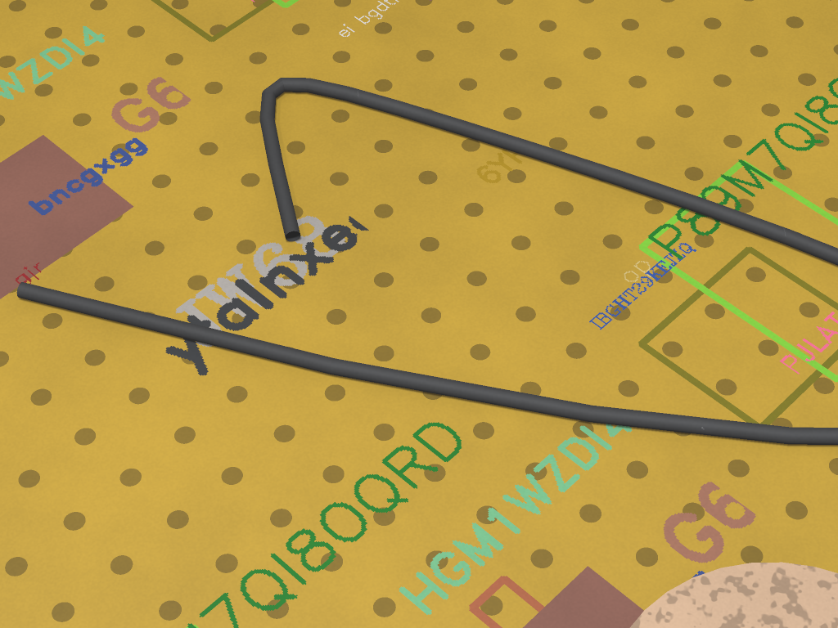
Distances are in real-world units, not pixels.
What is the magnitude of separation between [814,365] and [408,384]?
107 mm

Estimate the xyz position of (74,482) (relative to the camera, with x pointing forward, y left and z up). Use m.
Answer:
(0.453, 0.087, -0.043)

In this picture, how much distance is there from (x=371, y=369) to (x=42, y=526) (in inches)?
3.64

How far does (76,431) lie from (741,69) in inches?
9.01

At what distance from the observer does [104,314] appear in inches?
19.04

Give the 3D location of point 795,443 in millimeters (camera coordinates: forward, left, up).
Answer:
(458, -96, -33)

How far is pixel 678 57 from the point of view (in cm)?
55.0

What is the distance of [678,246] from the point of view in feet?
1.647

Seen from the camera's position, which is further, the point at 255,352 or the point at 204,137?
the point at 204,137

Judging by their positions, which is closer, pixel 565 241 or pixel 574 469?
pixel 574 469

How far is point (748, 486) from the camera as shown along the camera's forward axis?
1.481 ft

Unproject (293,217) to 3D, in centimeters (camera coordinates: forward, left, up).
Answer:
(50.4, 3.5, 2.7)

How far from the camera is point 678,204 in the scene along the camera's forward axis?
0.509 meters

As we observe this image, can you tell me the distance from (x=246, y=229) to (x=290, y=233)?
12 millimetres

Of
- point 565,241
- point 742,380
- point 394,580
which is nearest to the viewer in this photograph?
point 394,580

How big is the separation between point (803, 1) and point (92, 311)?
0.244 meters

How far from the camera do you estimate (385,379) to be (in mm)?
469

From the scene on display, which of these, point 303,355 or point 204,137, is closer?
point 303,355

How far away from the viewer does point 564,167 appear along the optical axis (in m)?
0.519

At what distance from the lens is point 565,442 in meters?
0.460

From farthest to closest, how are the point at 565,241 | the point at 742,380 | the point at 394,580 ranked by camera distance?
the point at 565,241, the point at 742,380, the point at 394,580

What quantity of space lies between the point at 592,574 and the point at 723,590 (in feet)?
0.104

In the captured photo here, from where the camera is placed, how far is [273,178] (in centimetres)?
51.4
